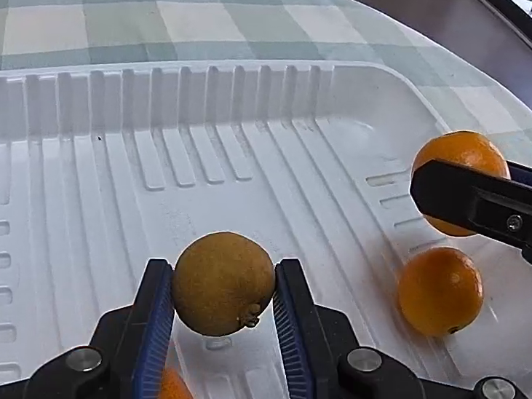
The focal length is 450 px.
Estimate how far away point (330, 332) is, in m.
0.090
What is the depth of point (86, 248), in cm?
17.2
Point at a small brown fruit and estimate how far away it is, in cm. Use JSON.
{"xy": [222, 279], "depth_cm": 11.3}
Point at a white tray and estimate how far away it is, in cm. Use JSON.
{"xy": [28, 194], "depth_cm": 18.2}
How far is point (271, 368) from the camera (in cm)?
15.2
